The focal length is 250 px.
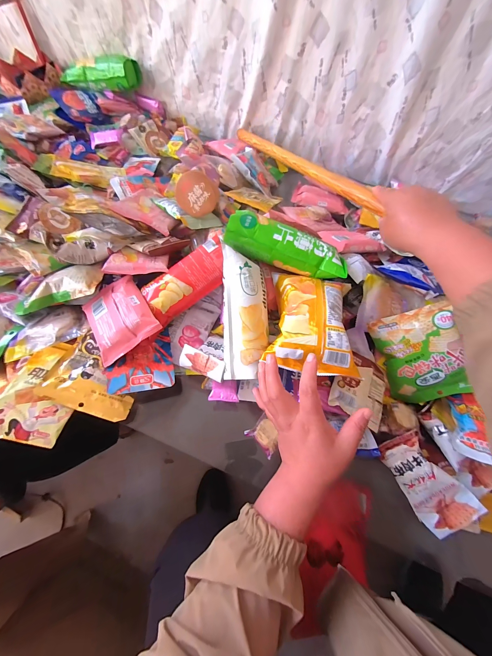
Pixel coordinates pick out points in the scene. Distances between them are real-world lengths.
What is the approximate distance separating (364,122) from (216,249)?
0.526m

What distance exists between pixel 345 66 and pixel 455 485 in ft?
2.645

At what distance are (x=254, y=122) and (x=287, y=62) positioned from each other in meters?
0.148

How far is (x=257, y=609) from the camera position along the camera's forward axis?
0.827 ft

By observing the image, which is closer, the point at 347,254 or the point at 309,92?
the point at 347,254

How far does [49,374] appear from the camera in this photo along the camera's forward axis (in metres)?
0.397

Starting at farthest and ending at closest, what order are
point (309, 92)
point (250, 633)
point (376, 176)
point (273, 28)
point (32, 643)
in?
point (376, 176) → point (309, 92) → point (273, 28) → point (32, 643) → point (250, 633)

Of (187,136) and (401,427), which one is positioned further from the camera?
(187,136)

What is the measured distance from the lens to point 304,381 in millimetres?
297

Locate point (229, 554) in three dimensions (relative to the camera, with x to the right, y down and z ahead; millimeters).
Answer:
(-17, 240, 266)

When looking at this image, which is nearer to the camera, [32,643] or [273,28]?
[32,643]

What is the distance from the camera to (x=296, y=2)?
19.35 inches

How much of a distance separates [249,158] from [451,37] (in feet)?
1.344

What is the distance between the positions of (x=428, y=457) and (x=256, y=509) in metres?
0.300

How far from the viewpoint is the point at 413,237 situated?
0.320m

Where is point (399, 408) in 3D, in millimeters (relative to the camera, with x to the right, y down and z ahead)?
(246, 130, 403)

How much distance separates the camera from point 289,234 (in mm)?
401

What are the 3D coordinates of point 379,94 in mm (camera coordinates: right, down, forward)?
(296, -519, 558)

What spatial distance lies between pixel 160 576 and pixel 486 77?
1.015 m

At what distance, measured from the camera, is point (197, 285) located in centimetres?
42.8

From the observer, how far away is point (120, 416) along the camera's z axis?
1.305 feet

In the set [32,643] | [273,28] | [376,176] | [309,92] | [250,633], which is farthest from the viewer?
[376,176]

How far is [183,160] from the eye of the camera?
615 millimetres
